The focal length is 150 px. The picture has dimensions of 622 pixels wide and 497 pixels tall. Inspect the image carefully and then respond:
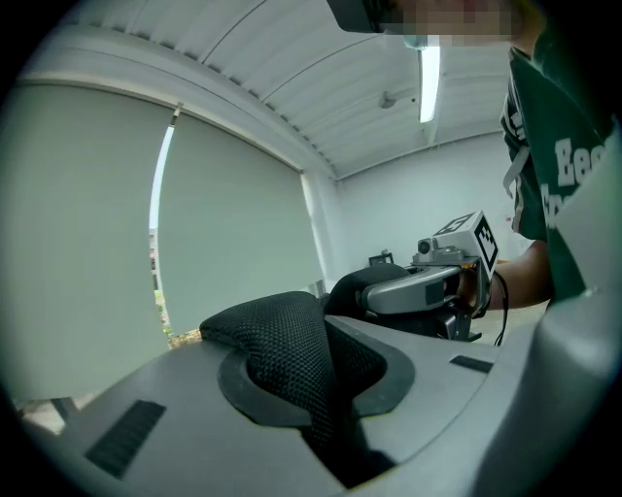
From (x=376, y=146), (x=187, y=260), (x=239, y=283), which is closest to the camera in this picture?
(x=187, y=260)

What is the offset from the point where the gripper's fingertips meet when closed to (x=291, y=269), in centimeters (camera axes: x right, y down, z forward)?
(-25.2, 24.1, 157.8)

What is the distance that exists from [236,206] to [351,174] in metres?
2.739

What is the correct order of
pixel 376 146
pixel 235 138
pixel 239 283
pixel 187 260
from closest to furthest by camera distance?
pixel 187 260, pixel 239 283, pixel 235 138, pixel 376 146

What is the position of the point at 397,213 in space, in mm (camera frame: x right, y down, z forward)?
(1763, -649, 2764)

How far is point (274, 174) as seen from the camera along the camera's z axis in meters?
1.854

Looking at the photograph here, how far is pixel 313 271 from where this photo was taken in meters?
2.080

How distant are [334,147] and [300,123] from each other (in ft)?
2.939

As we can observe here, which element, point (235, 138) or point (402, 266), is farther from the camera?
point (402, 266)

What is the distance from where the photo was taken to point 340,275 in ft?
7.520

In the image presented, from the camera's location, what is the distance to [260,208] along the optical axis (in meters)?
1.511

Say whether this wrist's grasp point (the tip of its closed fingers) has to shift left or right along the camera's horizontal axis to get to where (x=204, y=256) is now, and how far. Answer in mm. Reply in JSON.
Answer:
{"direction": "left", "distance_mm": 782}

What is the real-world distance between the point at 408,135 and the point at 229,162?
323.6 cm

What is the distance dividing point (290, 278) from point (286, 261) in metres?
0.194

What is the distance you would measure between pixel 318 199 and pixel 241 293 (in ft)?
6.062

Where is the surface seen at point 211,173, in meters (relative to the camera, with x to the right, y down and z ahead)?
(-0.887, -0.628, 1.072)

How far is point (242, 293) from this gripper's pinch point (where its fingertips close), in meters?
1.196

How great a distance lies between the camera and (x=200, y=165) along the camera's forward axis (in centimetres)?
98.8

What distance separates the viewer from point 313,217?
2404 millimetres

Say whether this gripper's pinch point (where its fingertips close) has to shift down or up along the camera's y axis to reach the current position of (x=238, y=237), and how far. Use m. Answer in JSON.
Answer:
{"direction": "up", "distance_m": 0.114}

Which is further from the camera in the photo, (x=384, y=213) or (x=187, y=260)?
(x=384, y=213)

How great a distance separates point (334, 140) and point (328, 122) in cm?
43.9

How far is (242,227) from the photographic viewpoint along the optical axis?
1.259 meters

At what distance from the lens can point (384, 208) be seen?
2.895 metres

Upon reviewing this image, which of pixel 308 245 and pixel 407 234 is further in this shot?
pixel 407 234

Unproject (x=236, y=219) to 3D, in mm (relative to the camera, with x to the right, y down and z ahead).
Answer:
(-677, -220, 1226)

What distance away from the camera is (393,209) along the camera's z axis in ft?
9.191
